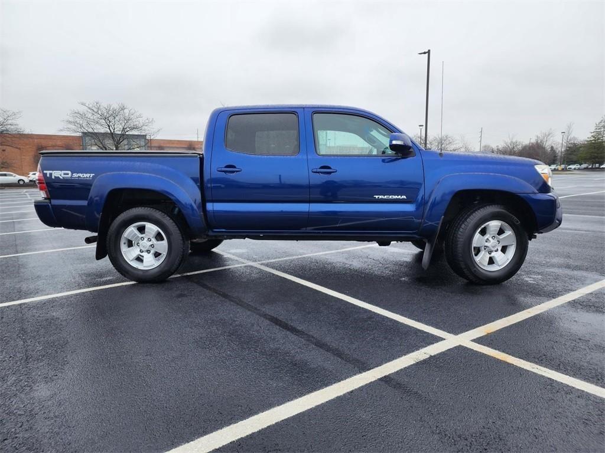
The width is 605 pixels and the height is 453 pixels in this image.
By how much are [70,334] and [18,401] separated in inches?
38.1

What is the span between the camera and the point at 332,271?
5191mm

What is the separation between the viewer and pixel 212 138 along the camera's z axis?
4.49 m

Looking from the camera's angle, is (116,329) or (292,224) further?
(292,224)

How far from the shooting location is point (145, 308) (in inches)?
149

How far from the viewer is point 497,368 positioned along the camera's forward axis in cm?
259

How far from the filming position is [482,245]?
4383 mm

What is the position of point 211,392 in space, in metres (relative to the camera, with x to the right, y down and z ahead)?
(-0.55, 1.01, 2.35)

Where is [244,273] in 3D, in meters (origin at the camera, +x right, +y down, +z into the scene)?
(-0.77, 0.63, 5.07)

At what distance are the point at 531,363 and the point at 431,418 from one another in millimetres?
1067

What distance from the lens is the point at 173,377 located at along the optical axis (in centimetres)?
252

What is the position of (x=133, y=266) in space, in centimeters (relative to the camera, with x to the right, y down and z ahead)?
(-201, 47, 456)

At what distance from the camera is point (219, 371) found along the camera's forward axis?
259cm

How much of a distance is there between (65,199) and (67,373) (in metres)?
2.57

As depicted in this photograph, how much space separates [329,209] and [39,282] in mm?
3670

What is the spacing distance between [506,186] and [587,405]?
2.61 metres

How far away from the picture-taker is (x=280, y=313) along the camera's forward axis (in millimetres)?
3629

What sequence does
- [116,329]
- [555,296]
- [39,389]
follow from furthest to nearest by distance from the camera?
[555,296] > [116,329] > [39,389]

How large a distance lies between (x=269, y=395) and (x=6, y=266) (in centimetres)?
524

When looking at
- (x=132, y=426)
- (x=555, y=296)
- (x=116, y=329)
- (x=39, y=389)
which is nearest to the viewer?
(x=132, y=426)

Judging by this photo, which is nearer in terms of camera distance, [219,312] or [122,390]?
[122,390]

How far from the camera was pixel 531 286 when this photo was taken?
440 centimetres

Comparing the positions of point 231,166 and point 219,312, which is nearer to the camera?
point 219,312
